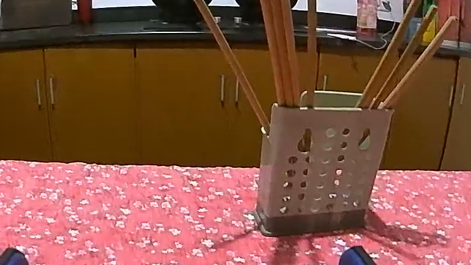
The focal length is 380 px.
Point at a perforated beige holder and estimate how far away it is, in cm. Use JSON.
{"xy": [324, 154], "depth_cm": 36.2}
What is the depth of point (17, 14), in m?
1.840
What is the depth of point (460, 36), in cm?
165.2
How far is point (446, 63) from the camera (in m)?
1.490
